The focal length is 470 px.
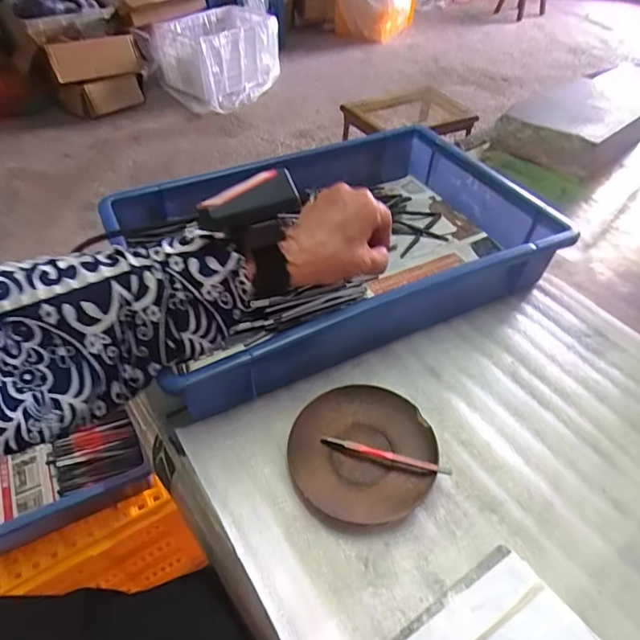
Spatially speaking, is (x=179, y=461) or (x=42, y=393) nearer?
(x=42, y=393)

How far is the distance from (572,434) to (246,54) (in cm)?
231.6

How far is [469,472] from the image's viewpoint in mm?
373

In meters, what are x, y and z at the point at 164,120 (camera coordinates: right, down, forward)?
(-0.676, -0.868, 2.048)

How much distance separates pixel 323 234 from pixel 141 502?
504 mm

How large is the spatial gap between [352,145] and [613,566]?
496 millimetres

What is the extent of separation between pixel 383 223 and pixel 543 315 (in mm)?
215

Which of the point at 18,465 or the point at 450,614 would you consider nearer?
the point at 450,614

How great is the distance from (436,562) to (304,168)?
1.474 feet

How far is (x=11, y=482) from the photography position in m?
0.668

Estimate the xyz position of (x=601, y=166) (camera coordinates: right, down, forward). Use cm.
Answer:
(42.1, -23.0, 70.3)

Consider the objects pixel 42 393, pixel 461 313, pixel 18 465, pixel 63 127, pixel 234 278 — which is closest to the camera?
pixel 42 393

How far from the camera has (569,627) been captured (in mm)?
251

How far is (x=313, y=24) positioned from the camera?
99.59 inches

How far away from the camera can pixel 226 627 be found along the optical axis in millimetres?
332

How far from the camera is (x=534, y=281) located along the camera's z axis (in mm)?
520

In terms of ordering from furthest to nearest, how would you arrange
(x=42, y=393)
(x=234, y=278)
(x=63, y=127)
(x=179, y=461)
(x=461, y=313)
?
(x=63, y=127)
(x=461, y=313)
(x=179, y=461)
(x=234, y=278)
(x=42, y=393)

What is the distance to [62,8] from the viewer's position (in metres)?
1.821

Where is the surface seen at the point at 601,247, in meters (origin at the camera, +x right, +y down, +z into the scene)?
(0.344, -0.089, 0.577)

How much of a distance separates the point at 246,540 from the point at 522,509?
0.669 ft

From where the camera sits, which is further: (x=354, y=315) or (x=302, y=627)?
(x=354, y=315)

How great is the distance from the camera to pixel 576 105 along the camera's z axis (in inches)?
29.23

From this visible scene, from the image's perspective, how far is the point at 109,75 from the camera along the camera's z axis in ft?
6.275
